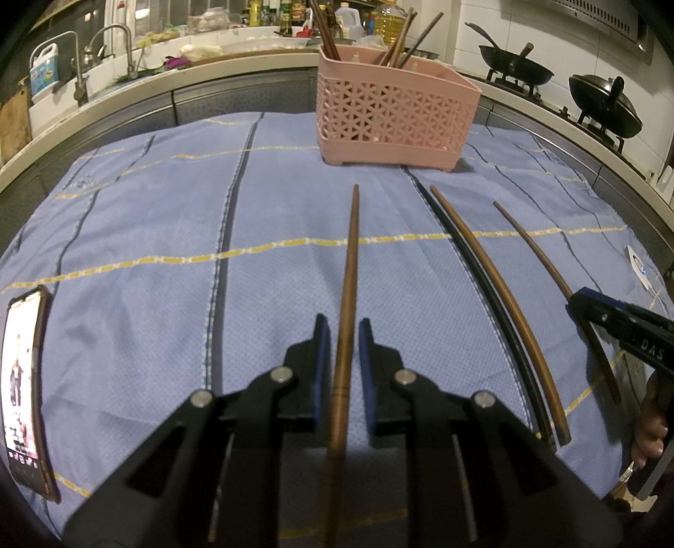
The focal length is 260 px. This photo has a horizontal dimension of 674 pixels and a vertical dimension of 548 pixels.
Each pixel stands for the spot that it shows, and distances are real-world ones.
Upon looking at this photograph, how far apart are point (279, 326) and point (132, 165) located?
0.959 ft

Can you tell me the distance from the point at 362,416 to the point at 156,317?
0.389 ft

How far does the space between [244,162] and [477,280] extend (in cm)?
23.1

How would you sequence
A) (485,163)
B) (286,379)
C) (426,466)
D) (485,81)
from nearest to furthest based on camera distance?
1. (426,466)
2. (286,379)
3. (485,163)
4. (485,81)

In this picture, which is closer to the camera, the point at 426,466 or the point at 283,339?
the point at 426,466

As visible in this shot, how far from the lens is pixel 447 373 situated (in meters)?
0.117

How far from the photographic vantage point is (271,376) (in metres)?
0.077

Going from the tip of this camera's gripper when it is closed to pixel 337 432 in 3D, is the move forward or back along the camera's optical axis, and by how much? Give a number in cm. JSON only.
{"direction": "back", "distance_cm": 3.8}

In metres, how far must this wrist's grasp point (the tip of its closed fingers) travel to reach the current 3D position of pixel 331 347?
0.012

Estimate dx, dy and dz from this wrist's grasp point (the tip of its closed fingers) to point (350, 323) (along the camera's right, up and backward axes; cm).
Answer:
(0.5, 0.6, 0.2)

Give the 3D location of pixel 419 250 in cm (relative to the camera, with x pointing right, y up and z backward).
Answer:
(5.3, 1.1, -17.2)

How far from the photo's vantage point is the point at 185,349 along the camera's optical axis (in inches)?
4.24

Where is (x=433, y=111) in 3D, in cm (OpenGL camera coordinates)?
(8.8, 15.0, -20.7)

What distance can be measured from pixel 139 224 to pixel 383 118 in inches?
9.02

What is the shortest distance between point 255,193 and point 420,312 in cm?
15.1

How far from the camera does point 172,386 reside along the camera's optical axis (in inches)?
3.69

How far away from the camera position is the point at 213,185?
197 millimetres

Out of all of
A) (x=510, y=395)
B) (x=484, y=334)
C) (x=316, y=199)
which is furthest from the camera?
(x=316, y=199)

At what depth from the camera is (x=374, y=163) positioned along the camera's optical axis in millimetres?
250

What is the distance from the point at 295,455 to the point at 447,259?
0.496 feet

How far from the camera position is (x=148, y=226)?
0.158 meters

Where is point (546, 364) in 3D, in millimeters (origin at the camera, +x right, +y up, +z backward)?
(129, -62, -117)

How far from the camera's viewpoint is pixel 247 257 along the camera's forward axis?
0.151 meters

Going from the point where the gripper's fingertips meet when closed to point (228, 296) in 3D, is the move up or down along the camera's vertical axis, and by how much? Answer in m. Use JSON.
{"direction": "up", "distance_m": 0.018}

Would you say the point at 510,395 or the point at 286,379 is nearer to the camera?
the point at 286,379

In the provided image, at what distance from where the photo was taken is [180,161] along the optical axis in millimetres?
228

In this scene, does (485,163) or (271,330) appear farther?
(485,163)
